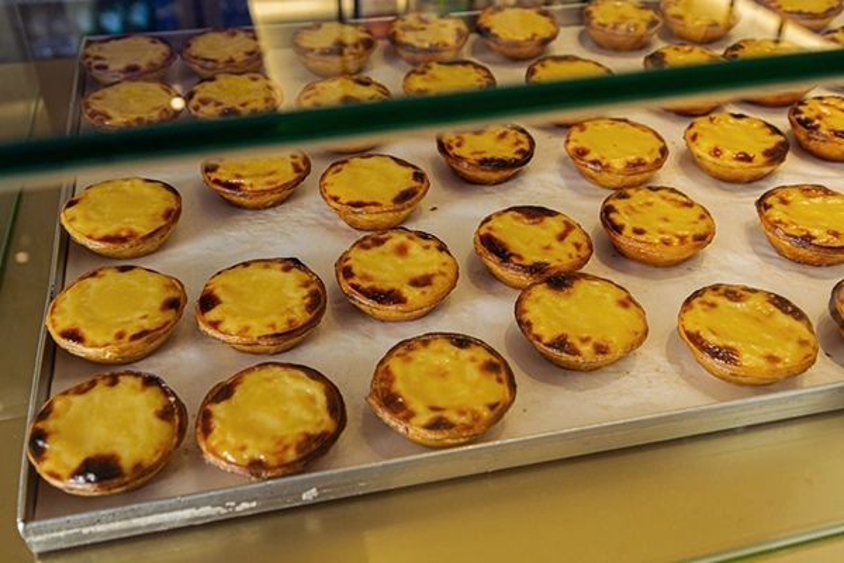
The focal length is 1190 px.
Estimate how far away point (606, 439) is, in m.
0.58
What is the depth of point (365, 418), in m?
0.58
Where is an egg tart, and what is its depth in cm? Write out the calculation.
Location: (107, 434)
Edge pixels: (30, 462), (183, 406)
Size in pixels = √((183 − 30)² + (462 − 406)²) = 163 px
Actual size ≈ 7.4 cm
Depth = focal length × actual size / size in pixels = 1190 × 7.4 / 163 = 54.0 cm
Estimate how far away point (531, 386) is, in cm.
60.7
